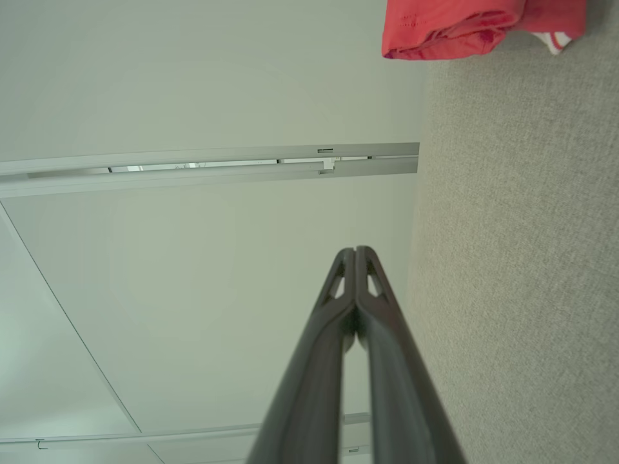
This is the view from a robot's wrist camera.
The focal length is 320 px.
Operator: Distance of pixel (279, 156) from the lens, in m?
Robot: 0.66
Operator: Quick one: depth of pixel (460, 65), in m?
Robot: 0.26
Operator: Along the viewing direction, how far away is pixel (585, 139), in m?
Robot: 0.14
Operator: How far is pixel (262, 342) to pixel (279, 156), in m?
Robot: 0.52
Operator: is pixel (434, 100) more distant from the lens than pixel (262, 342)
Robot: no
Operator: Can you tell if pixel (518, 146) is more than 0.09m away from the camera?
Robot: yes
